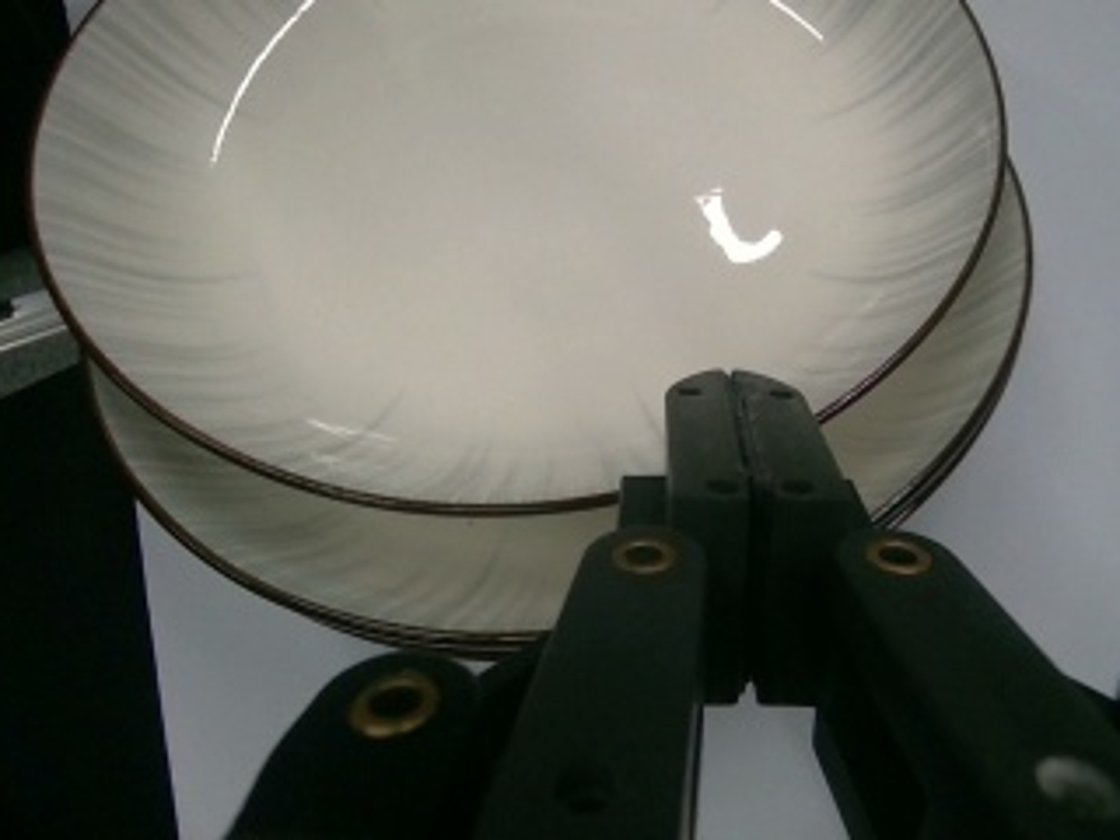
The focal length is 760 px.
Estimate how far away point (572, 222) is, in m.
0.194
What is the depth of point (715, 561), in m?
0.080
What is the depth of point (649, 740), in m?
0.051
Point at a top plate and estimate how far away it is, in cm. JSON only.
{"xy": [425, 218], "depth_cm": 19.3}
